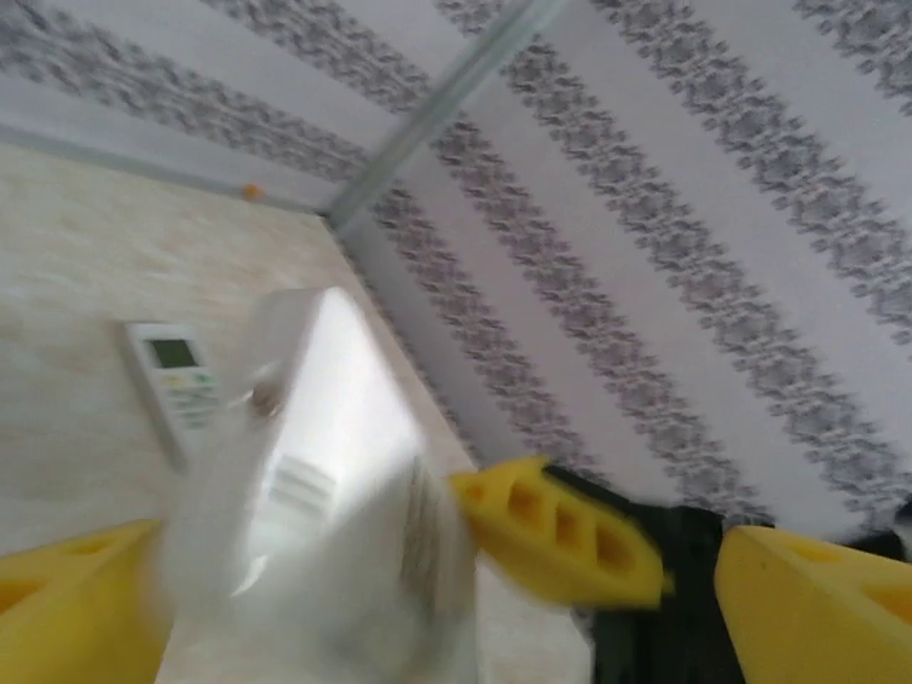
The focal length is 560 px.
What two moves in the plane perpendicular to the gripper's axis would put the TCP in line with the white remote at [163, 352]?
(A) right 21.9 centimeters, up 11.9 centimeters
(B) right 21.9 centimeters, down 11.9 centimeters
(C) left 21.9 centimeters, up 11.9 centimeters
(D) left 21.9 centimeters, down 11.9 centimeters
D
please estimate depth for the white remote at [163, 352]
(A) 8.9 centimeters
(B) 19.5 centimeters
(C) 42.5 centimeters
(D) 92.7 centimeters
C
